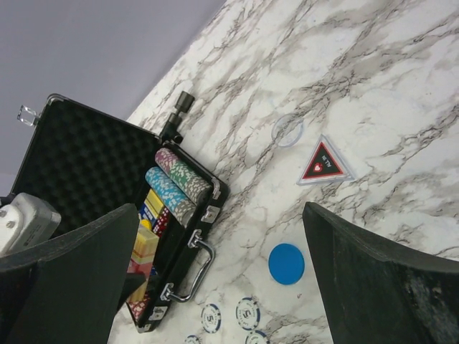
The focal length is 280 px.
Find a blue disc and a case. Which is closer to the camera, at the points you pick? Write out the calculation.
Blue disc: pixel (285, 261), depth ≈ 35.3 cm
Case: pixel (88, 159), depth ≈ 52.0 cm
Compare the depths: 35.3 < 52.0
Closer to the camera: blue disc
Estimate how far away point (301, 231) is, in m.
0.354
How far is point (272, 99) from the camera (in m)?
0.444
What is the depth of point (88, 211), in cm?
56.2
